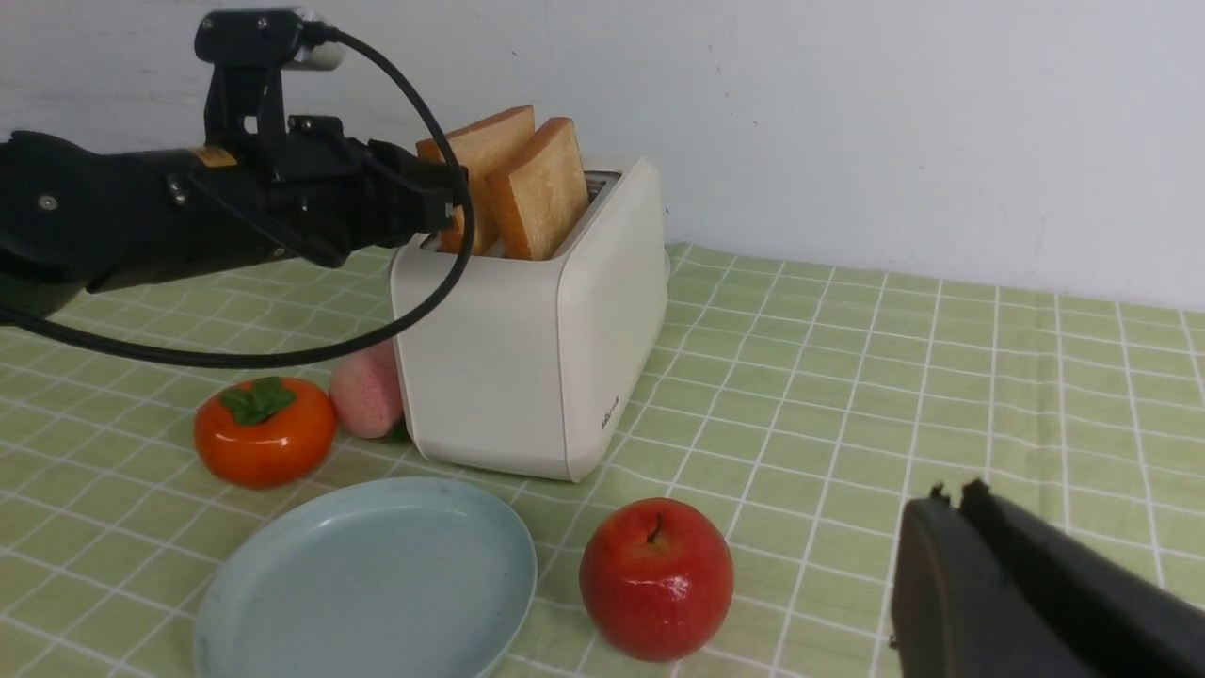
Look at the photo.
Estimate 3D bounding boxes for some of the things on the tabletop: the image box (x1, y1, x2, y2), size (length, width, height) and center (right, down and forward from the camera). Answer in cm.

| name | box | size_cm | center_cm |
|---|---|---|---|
| red apple | [579, 497, 734, 663] | [7.5, 5.6, 7.4] | [2.9, 13.4, 44.0] |

